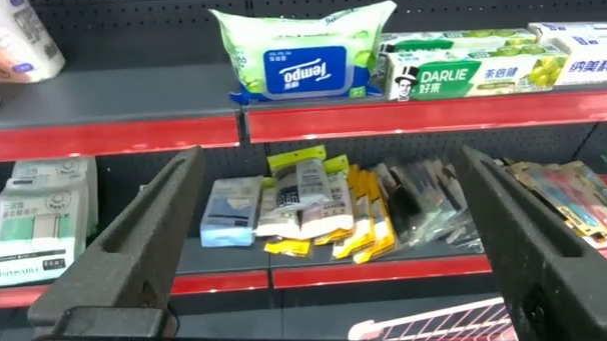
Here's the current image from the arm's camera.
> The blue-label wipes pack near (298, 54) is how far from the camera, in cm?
36.3 centimetres
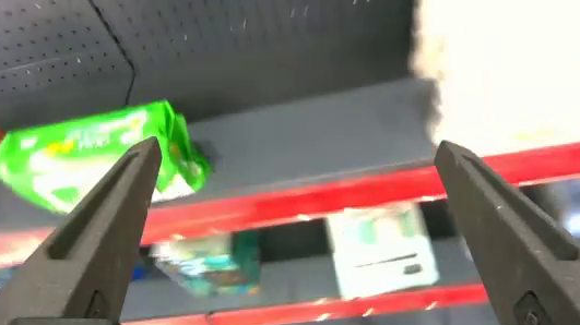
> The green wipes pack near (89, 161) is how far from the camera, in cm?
34.7 centimetres
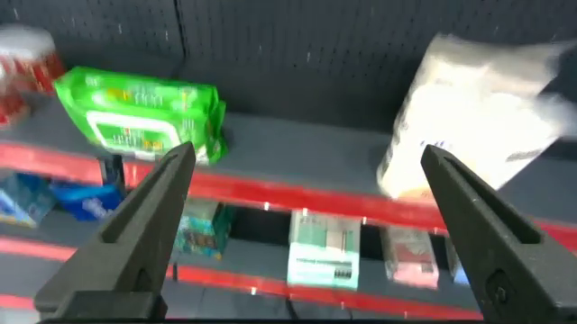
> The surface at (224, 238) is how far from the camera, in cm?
73.5 centimetres
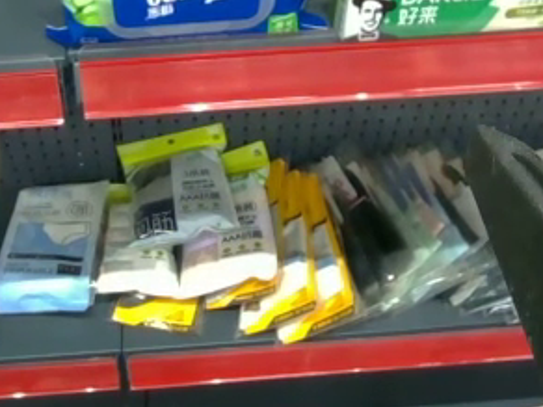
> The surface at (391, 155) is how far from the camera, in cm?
94.4 centimetres
